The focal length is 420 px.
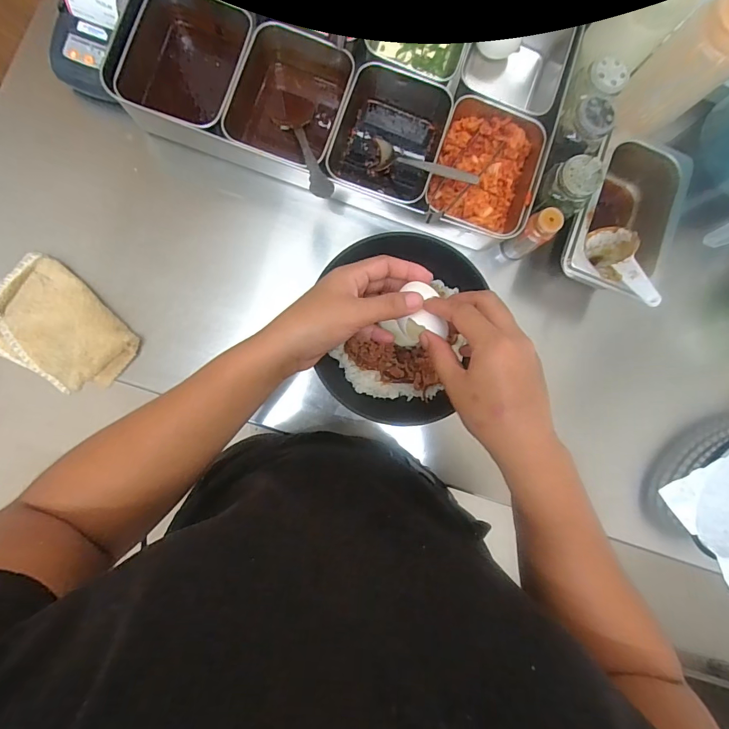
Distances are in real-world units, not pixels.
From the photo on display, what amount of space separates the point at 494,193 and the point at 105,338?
43.3 cm

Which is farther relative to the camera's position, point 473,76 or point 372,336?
point 473,76

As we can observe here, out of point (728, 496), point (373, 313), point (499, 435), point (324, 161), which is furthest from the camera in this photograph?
point (728, 496)

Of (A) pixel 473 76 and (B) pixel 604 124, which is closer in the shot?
(B) pixel 604 124

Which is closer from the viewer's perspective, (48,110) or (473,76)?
(48,110)

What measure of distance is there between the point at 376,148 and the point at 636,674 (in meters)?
0.505

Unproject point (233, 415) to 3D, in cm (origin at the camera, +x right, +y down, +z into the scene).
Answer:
(-9.6, 3.7, 30.5)

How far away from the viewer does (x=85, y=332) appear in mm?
419

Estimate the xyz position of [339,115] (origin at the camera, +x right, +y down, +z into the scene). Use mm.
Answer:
(-24, -247, 416)

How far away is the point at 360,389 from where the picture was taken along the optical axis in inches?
16.22

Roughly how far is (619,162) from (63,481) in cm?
64.2

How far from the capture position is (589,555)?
0.894 ft

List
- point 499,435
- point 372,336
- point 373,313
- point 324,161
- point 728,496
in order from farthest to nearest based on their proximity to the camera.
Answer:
point 728,496
point 324,161
point 372,336
point 373,313
point 499,435

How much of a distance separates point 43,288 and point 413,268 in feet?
1.231

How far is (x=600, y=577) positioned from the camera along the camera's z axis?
27.2cm

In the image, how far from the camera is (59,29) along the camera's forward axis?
0.415m

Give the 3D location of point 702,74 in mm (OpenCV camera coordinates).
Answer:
(312, -268, 386)

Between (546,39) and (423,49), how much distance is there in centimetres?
15.3

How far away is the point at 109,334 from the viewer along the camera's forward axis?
42.0cm

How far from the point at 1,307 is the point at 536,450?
0.502 meters

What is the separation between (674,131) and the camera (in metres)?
0.504

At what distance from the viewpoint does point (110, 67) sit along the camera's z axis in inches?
15.51

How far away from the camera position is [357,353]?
0.405 meters
